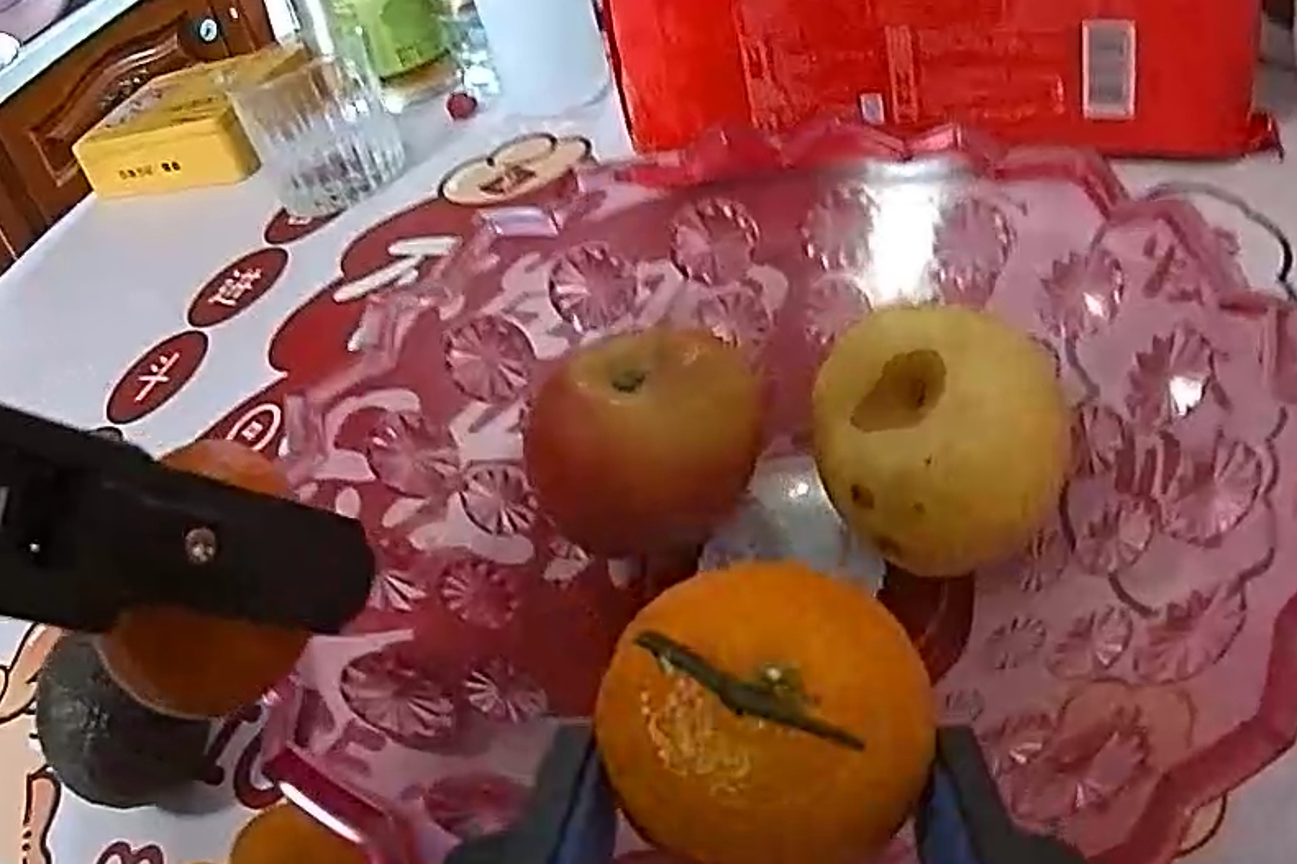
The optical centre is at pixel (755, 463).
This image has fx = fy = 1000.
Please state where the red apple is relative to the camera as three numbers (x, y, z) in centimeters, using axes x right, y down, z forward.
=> (-3.0, -1.5, 25.5)
